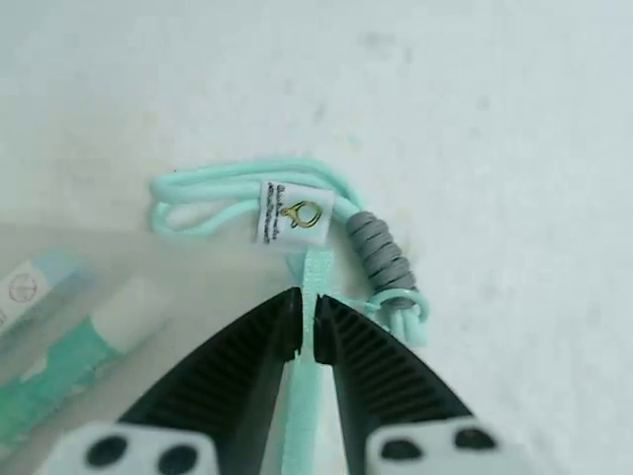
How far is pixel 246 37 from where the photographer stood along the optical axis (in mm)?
191

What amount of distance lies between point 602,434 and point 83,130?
0.766 feet

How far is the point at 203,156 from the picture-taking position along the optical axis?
18.2 centimetres

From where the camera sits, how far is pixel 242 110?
0.611ft

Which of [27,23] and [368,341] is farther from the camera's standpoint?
[27,23]

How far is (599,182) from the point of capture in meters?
0.182

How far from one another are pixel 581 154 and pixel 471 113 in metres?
0.048

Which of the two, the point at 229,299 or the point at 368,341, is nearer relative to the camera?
the point at 368,341

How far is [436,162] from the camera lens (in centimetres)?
18.3

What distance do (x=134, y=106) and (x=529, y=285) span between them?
0.176m

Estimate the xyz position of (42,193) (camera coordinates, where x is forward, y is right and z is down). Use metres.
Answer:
(0.179, -0.113, -0.018)

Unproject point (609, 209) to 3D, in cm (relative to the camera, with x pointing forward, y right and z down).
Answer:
(18.0, 11.5, -1.1)

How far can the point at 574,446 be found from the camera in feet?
0.537

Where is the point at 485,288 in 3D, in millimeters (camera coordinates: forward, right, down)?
(175, 63, 20)

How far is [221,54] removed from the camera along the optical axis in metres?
0.190

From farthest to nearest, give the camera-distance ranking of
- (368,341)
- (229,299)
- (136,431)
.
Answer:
(229,299), (368,341), (136,431)

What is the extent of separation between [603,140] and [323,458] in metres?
0.169

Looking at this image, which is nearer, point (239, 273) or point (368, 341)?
point (368, 341)

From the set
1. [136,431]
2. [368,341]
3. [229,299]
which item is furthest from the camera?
[229,299]

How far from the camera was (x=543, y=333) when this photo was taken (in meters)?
0.171

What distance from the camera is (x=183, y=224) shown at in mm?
178

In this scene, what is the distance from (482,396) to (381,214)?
79 mm

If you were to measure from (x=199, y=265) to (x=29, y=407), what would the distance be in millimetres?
72
